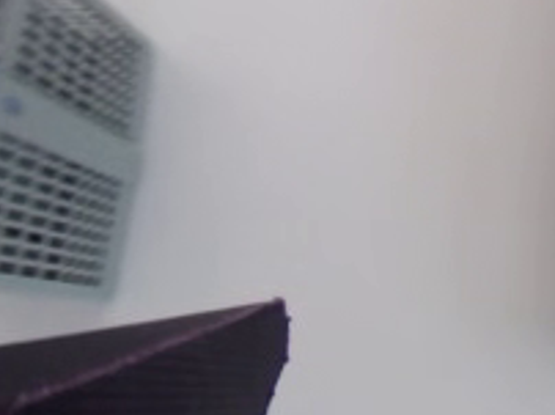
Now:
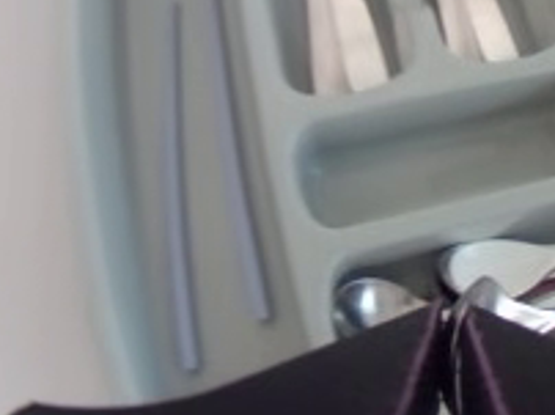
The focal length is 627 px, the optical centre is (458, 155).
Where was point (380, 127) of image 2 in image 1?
out of view
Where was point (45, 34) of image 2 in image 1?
out of view
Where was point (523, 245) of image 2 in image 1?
out of view
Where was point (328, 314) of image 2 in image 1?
out of view
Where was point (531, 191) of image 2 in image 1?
out of view
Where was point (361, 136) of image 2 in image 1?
out of view
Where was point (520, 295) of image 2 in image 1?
out of view
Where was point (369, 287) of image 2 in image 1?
out of view
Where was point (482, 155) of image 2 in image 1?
out of view
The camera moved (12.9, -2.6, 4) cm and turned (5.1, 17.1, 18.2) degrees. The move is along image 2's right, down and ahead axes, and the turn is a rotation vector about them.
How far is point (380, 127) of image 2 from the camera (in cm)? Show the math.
Same point in image 1: out of view, so can't triangulate
Depth ≈ 24.5 cm
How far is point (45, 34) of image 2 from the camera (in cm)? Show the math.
Same point in image 1: out of view, so can't triangulate
Depth ≈ 27.5 cm
